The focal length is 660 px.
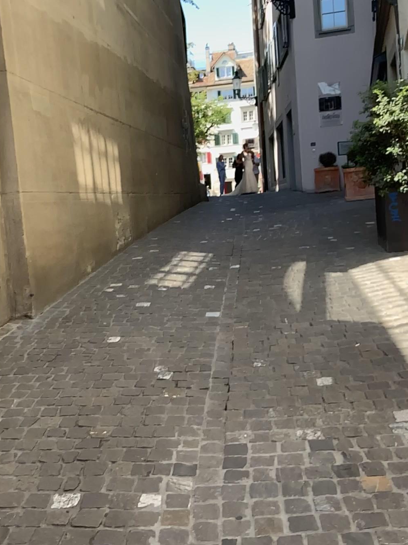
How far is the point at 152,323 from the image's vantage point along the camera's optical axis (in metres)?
4.68

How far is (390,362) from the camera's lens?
3559mm

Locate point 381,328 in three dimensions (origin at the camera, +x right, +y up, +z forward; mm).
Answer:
(1083, -344, 4093)

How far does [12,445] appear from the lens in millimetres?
2960

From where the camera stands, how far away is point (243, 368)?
3.73 meters

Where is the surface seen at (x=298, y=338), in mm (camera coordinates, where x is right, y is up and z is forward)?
(591, -409, 4154)

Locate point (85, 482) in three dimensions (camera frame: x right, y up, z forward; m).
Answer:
(-0.48, -0.83, 2.64)

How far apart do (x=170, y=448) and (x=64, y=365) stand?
49.3 inches

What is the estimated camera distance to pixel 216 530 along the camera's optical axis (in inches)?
90.7

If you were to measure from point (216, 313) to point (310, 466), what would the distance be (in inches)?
89.0

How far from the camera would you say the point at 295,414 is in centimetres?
310

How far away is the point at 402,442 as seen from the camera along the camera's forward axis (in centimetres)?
274

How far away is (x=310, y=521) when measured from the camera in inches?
90.7

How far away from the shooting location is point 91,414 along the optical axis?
10.6ft
